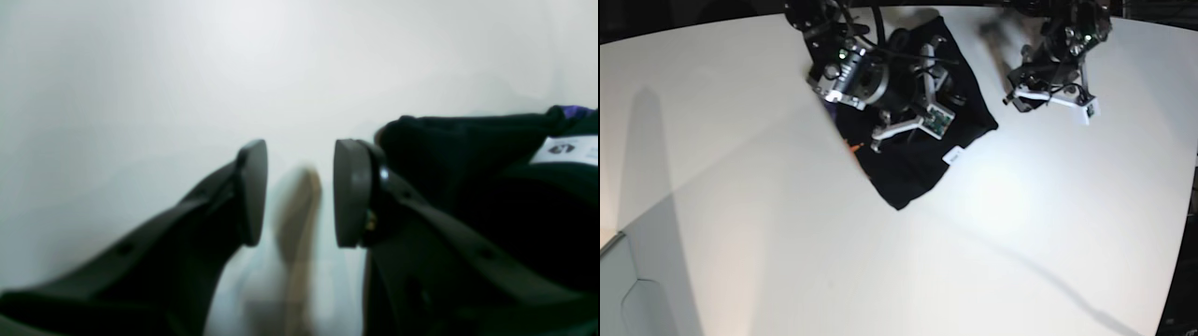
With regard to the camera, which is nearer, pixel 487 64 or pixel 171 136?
pixel 171 136

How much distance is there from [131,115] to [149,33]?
38mm

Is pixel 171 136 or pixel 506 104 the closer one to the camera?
pixel 171 136

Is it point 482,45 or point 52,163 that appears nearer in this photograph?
point 52,163

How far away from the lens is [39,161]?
107 mm

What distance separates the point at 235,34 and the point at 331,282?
0.505ft

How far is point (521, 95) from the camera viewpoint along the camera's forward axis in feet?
0.68

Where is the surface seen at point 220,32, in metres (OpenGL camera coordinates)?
(-0.042, 0.069, -0.126)

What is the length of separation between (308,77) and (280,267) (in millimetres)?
112

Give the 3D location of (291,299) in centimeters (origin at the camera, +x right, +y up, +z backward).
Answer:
(-0.7, -7.9, -15.6)

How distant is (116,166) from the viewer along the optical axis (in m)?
0.12

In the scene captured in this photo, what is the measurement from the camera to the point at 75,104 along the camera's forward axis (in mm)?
111

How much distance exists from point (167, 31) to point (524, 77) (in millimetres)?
261

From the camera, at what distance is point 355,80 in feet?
0.50

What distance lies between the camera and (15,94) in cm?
10.3

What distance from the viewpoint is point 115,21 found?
0.11 metres

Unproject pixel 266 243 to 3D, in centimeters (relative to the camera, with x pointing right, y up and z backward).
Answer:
(-2.2, -4.3, -14.7)

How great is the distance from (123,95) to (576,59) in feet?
1.18

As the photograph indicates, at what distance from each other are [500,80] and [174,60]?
0.748 feet

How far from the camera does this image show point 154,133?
120 mm

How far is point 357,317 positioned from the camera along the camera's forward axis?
173mm
